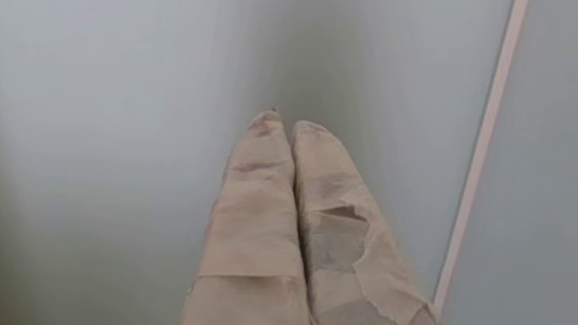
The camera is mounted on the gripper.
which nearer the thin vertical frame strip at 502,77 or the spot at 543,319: the thin vertical frame strip at 502,77
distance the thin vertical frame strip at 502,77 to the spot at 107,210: 42.8 centimetres
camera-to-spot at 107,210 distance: 74.6 centimetres
